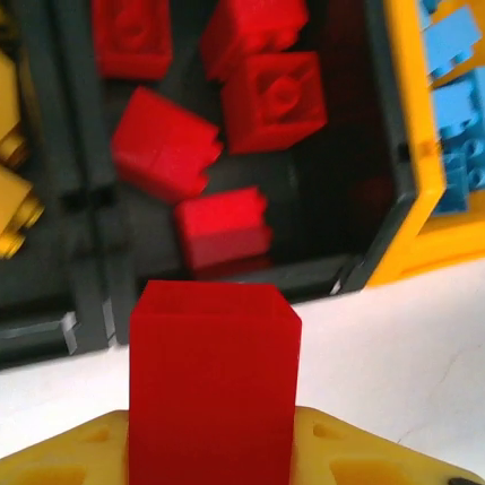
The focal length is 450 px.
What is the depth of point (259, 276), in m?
0.189
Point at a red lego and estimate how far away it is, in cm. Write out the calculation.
Pixel: (214, 345)
Endpoints: (131, 393), (294, 398)
Span in pixels = sqrt((294 - 131)^2 + (398 - 393)^2) = 163 px
True span ≈ 2.9 cm
Depth = focal length * true span / span in pixels = 450 * 2.9 / 163 = 8.0 cm
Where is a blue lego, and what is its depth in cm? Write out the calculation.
Pixel: (449, 40)
Endpoints: (438, 22), (461, 62)
Span in pixels = sqrt((461 - 438)^2 + (62 - 22)^2) = 46 px
True span ≈ 2.5 cm
Depth = focal length * true span / span in pixels = 450 * 2.5 / 46 = 24.5 cm
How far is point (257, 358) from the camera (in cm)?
7.7
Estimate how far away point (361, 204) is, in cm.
18.8
